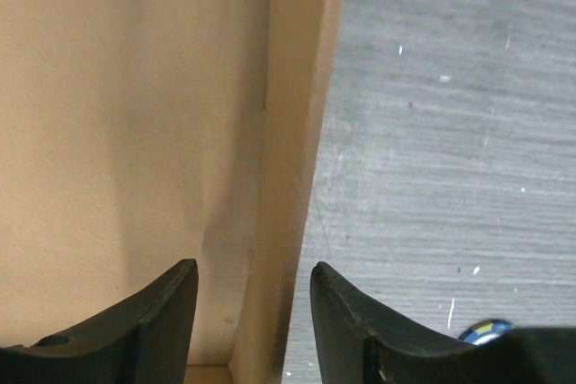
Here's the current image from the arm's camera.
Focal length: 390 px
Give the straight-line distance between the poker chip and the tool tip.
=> approx 13.0 centimeters
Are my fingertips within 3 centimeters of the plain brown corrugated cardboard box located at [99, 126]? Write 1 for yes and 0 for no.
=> 0
